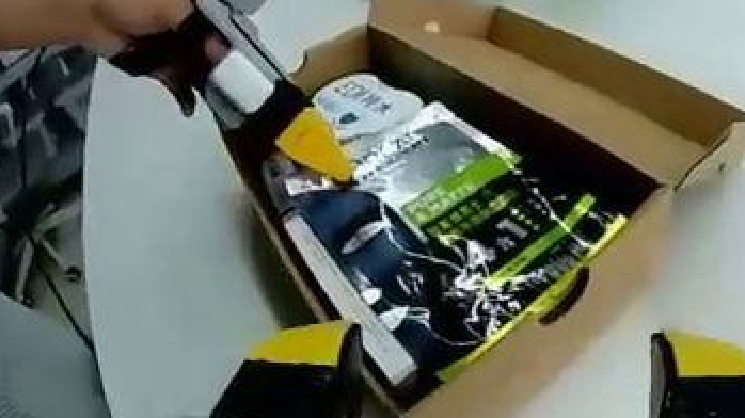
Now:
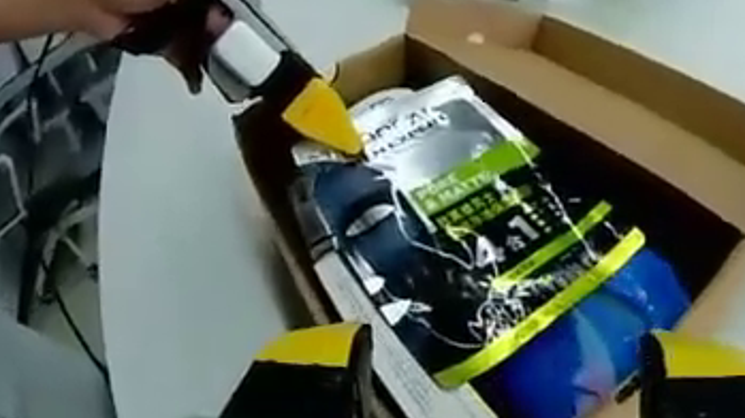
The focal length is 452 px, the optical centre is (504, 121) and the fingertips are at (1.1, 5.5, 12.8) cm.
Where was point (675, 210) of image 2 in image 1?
[611, 172]
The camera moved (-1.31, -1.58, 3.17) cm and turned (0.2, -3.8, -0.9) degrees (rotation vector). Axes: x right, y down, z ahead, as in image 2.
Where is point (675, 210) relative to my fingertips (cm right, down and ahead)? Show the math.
In image 1: (611, 172)
Lens distortion: too large to triangulate
Estimated depth ≈ 19.3 cm
Right of the camera ≈ 7.8 cm
Down from the camera ≈ 4.0 cm
Offset = (right, down, depth) − fingertips = (7.8, 4.0, 19.3) − (1.1, 5.5, 12.8) = (6.7, -1.5, 6.5) cm
Between the fingers? no
